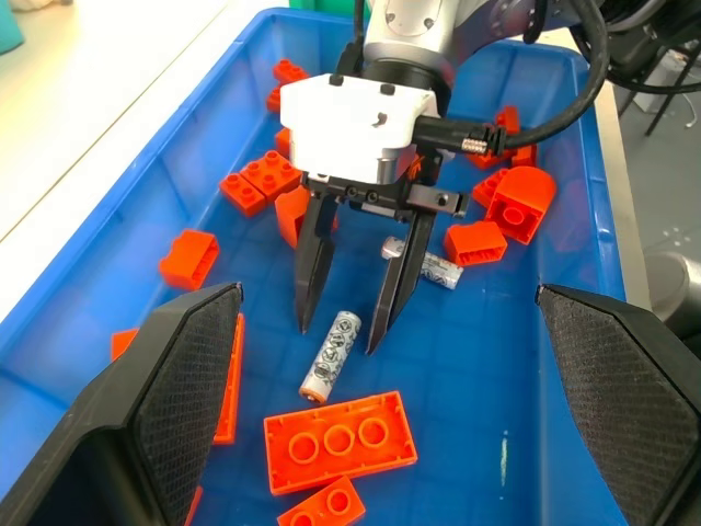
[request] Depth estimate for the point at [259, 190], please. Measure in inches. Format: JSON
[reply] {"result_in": 10}
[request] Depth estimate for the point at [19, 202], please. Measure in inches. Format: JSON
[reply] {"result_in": 11}
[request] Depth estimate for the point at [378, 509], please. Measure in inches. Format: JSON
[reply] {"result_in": 7}
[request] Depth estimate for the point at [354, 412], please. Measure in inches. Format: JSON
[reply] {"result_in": 7}
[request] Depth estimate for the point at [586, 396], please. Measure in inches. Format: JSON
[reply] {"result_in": 3}
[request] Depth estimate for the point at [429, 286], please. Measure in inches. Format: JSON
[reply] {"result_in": 9}
